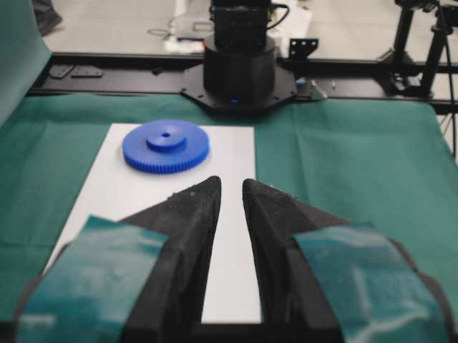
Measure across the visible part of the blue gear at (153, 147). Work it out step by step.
True span ≈ 11.9 cm
Edge pixels: (122, 147), (209, 147)
Apparent span = 209 − 122 = 87 px
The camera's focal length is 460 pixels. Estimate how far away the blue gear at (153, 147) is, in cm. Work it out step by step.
Distance = focal length × true span / apparent span = 460 × 11.9 / 87 = 62.9 cm
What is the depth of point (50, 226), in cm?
52.3
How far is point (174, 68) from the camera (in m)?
0.86
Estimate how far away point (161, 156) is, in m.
0.61
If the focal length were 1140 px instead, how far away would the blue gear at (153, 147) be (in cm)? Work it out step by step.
Distance = focal length × true span / apparent span = 1140 × 11.9 / 87 = 155.9 cm
